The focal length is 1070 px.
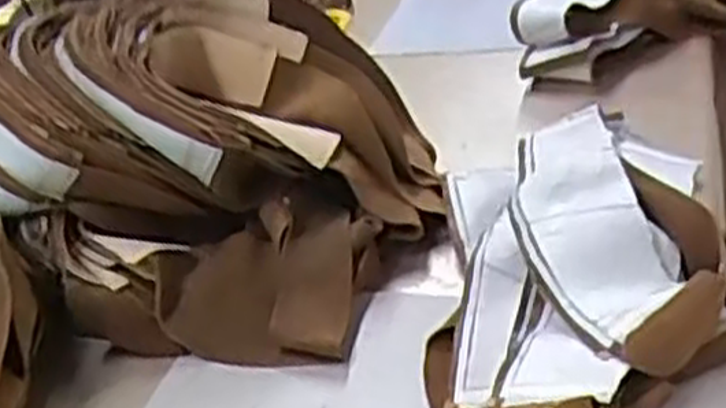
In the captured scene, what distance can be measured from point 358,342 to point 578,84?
1.487ft

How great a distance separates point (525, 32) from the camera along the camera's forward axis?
1097mm

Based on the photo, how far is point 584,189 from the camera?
0.711 metres

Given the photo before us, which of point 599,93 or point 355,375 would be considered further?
point 599,93

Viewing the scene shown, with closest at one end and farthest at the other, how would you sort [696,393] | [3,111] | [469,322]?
[696,393], [469,322], [3,111]

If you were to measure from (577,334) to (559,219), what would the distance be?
0.289ft

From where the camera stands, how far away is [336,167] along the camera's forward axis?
32.02 inches

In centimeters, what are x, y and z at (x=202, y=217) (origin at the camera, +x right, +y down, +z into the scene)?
(-12.1, 1.0, 81.7)

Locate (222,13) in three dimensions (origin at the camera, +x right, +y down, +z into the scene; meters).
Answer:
(-0.118, -0.161, 0.906)

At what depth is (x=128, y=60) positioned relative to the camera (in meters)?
0.802

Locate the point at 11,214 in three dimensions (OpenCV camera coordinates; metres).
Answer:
(-0.254, 0.007, 0.791)

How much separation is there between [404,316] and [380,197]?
0.339 feet

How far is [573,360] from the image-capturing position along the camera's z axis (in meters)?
0.628

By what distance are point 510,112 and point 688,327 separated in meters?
0.470

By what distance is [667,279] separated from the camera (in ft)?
2.177

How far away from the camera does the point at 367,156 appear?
2.775ft

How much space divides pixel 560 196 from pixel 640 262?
0.076m

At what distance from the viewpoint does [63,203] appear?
0.784 meters

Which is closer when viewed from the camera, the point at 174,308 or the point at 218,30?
the point at 174,308

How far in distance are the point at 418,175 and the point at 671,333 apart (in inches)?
11.67

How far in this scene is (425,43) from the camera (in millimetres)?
1556

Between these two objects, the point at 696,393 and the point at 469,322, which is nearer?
the point at 696,393

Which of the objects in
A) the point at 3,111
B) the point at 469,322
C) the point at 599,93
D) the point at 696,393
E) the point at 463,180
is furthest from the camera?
the point at 599,93
